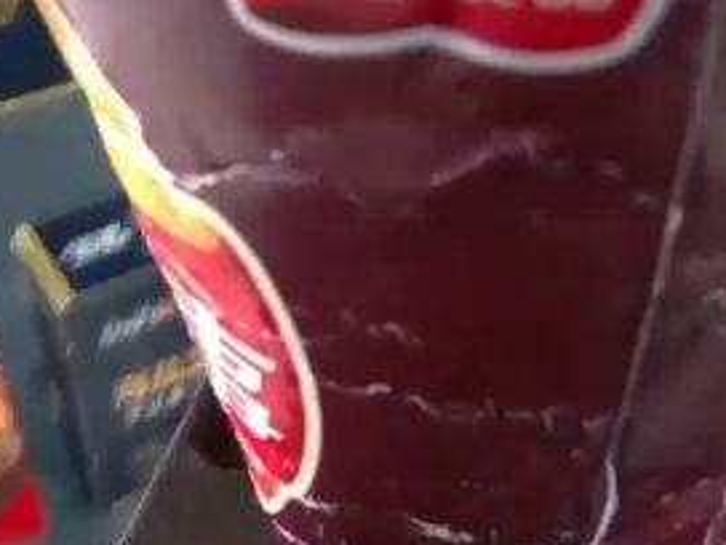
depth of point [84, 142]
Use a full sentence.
The photo places point [84, 142] at a depth of 35.9 centimetres.
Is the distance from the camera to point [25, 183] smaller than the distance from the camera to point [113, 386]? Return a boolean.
false
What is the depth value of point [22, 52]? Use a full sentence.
Measured from the camera, point [22, 52] is 34.0 centimetres away.
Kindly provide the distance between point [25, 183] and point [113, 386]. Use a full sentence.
Point [25, 183] and point [113, 386] sit about 10.5 centimetres from each other.
